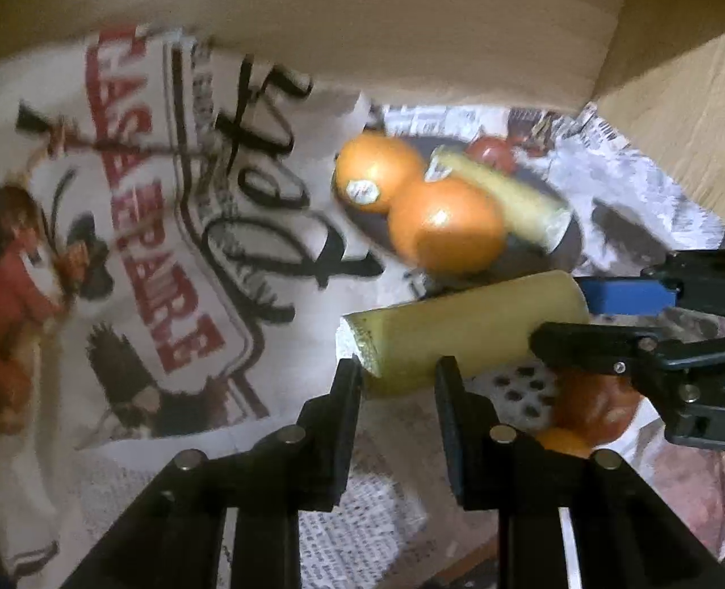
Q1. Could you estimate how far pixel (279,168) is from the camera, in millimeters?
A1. Close to 261 mm.

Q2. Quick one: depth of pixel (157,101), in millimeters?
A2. The depth is 152 mm.

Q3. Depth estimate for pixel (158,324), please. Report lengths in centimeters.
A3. 17.5 cm from the camera.

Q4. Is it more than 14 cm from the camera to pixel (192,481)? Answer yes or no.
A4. No.

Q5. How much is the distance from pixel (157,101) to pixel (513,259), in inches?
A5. Just about 9.7 in.

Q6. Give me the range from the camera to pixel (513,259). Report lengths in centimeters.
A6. Somewhere near 21.7 cm.

